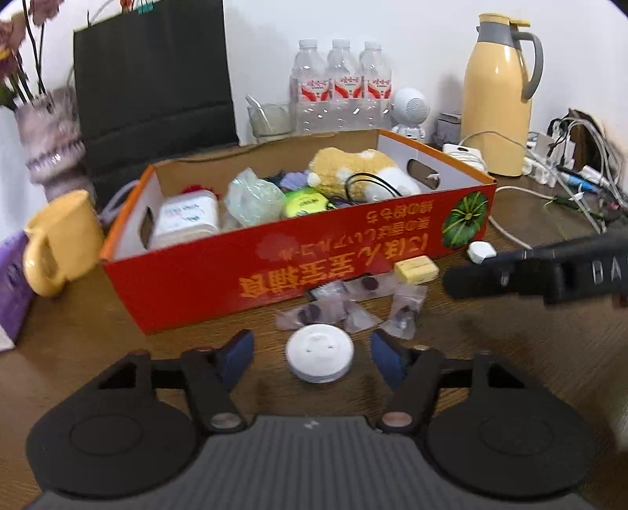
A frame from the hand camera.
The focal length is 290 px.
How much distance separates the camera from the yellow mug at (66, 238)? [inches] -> Approx. 9.2 inches
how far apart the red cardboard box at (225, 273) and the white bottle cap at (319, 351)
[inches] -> Approx. 3.1 inches
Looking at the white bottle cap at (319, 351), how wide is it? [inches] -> Approx. 1.6 inches
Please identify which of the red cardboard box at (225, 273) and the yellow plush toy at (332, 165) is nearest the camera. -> The red cardboard box
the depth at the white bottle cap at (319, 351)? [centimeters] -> Approx. 17.2 centimeters
